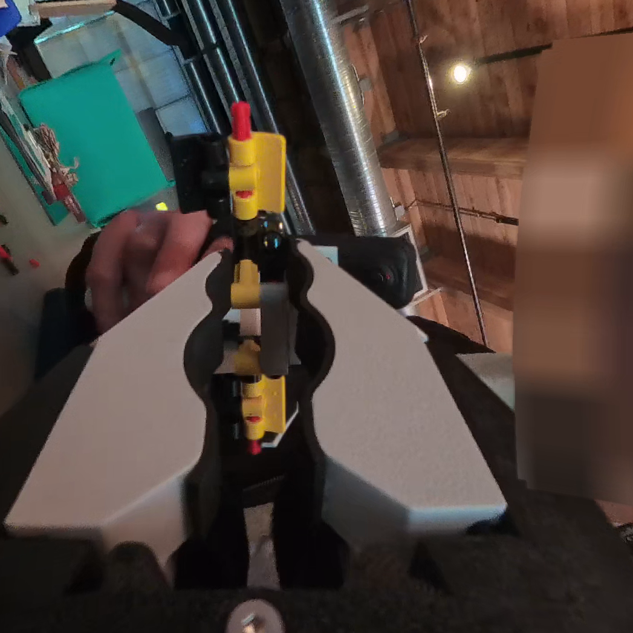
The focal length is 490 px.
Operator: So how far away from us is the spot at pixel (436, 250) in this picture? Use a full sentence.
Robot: From the lens, the spot at pixel (436, 250) is about 196.8in away.
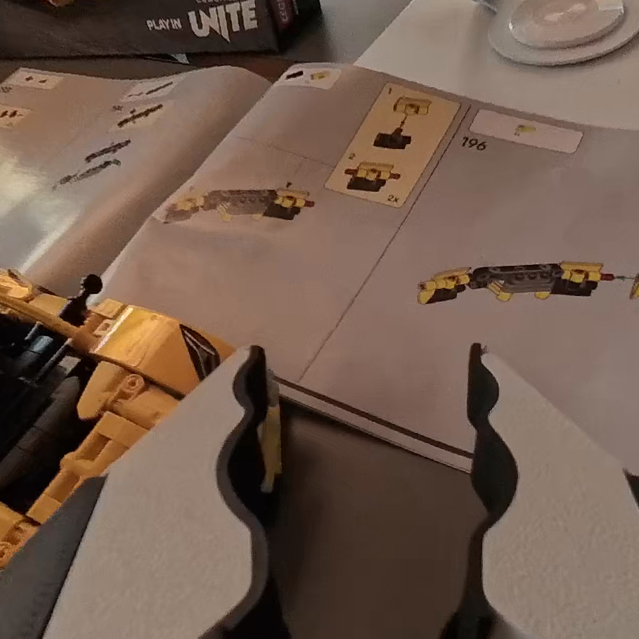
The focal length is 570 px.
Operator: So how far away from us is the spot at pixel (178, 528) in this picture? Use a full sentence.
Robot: From the lens, the spot at pixel (178, 528) is about 3.2in away.
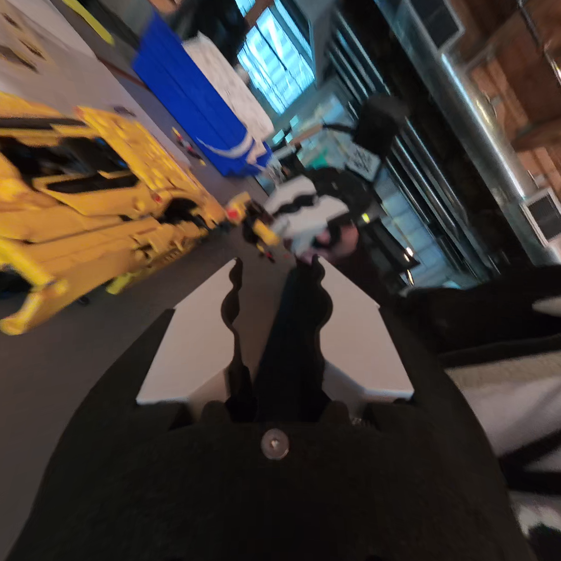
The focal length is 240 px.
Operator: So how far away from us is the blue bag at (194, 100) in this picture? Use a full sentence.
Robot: From the lens, the blue bag at (194, 100) is about 18.3in away.
